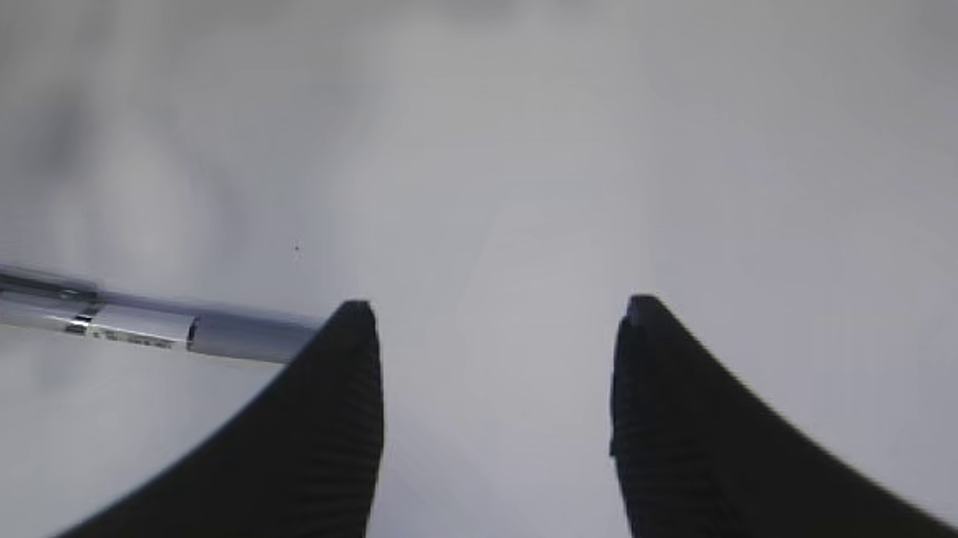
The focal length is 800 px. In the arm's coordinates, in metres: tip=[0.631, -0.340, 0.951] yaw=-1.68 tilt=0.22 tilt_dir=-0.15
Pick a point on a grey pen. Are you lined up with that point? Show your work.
Grey pen: at (30, 299)
Where the gripper would land: (481, 132)
Offset right in the image ≈ -0.149 m
Offset up in the image ≈ -0.054 m
Image right, in the arm's axes = (cos(yaw), sin(yaw)) = (cos(-1.68), sin(-1.68)) = (-0.109, -0.994)
Image up, in the arm's axes = (-sin(yaw), cos(yaw)) = (0.994, -0.109)
Move = offset right * image right + offset up * image up = -0.149 * (-0.109, -0.994) + (-0.054) * (0.994, -0.109) = (-0.037, 0.154) m
Target = tip + move = (0.631, -0.340) + (-0.037, 0.154) = (0.594, -0.186) m
Length of the move = sqrt((-0.037)^2 + 0.154^2) = 0.158 m
Lined up (within 0.02 m)? 0.158 >= 0.02, so no
